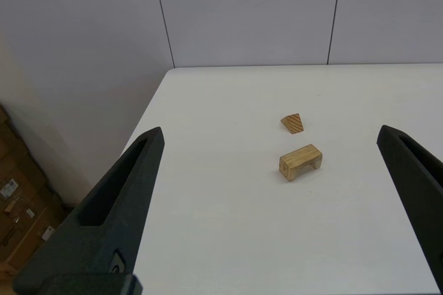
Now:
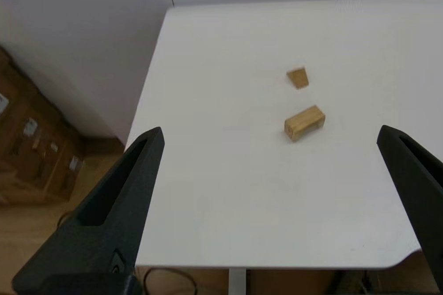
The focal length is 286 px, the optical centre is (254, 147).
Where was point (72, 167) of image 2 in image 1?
[45, 238]
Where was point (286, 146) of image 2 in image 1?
[281, 185]
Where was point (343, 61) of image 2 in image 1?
[336, 111]
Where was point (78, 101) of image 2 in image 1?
[67, 164]
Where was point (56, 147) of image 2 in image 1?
[32, 213]
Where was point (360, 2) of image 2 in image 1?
[348, 68]
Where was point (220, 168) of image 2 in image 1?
[207, 206]
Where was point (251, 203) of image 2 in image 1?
[241, 244]
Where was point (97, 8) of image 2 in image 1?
[102, 69]
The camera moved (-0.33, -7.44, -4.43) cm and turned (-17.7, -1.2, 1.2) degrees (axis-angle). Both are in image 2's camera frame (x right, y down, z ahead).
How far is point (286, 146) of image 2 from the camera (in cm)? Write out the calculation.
In image 1: (281, 185)
Lens distortion: small
With the camera's turn undone = (281, 185) rotated by (17.7, 1.2, -1.2) degrees = (287, 95)
Shift in y = 95 − 146 = -51 px
Pixels from centre = 95 − 147 = -52 px
Depth = (focal length × move down − pixels from centre × move ahead) ÷ shift = (286 × (-7.44) − (-52) × (-4.43)) ÷ (-51) = (-2127.84 − 230.36) ÷ (-51) = -2358.2 ÷ (-51) = 46.2 cm
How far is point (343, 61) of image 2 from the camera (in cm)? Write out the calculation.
In image 1: (336, 111)
Lens distortion: small
With the camera's turn undone = (336, 111) rotated by (17.7, 1.2, -1.2) degrees = (349, 12)
Shift in y = 12 − 61 = -49 px
Pixels from centre = 12 − 147 = -135 px
Depth = (focal length × move down − pixels from centre × move ahead) ÷ shift = (286 × (-7.44) − (-135) × (-4.43)) ÷ (-49) = (-2127.84 − 598.05) ÷ (-49) = -2725.89 ÷ (-49) = 55.6 cm
